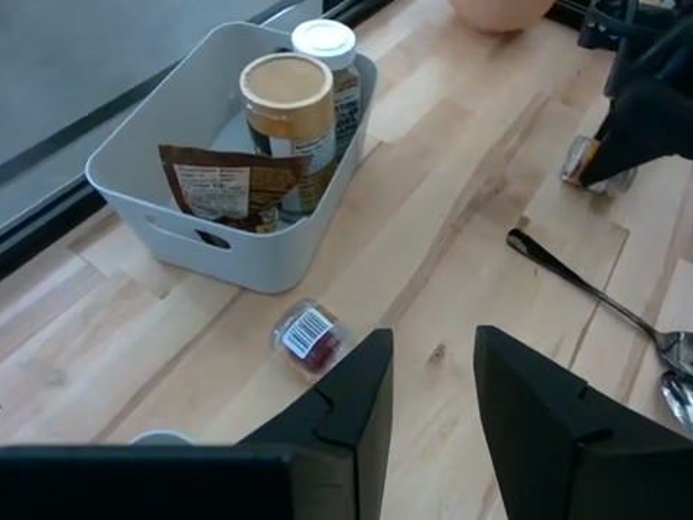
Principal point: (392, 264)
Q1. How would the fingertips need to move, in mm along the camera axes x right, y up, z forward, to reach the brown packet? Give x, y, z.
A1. -106, 66, 166

